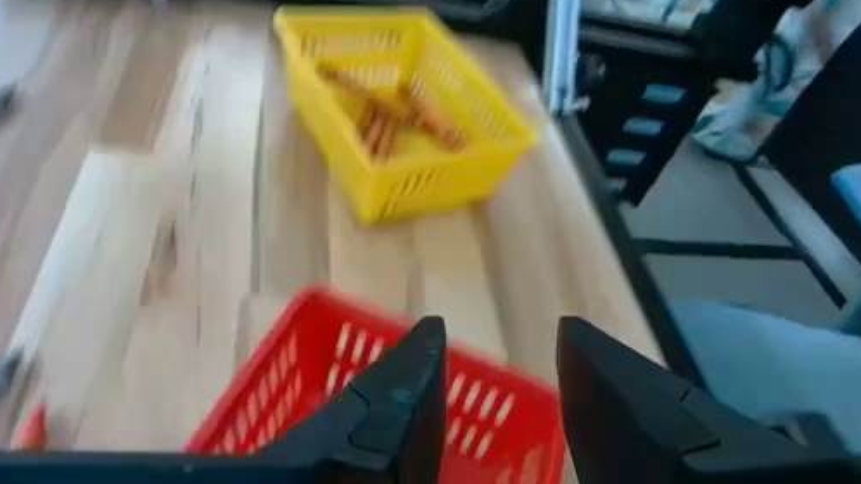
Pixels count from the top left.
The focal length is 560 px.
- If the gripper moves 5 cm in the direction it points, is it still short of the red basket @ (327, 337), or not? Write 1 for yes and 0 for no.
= 1
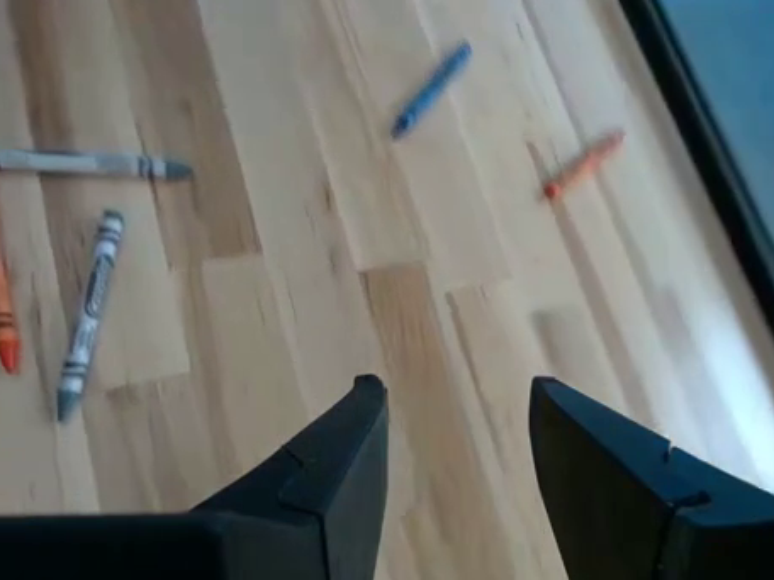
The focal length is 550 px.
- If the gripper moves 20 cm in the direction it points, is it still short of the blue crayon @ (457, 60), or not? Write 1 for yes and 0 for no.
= 1
